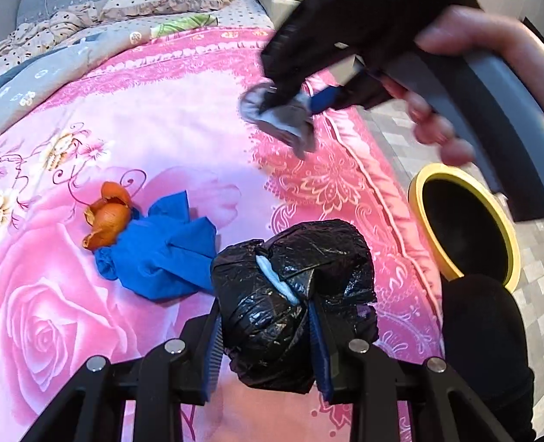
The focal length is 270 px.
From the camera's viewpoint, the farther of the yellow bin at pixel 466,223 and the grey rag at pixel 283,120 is the yellow bin.
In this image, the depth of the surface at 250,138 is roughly 321 mm.
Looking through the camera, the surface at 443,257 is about 300 mm away.
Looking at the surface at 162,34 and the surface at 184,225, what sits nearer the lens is the surface at 184,225.
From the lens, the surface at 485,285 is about 199 mm away.
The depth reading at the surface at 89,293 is 178 mm.
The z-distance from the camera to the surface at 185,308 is 184 mm.
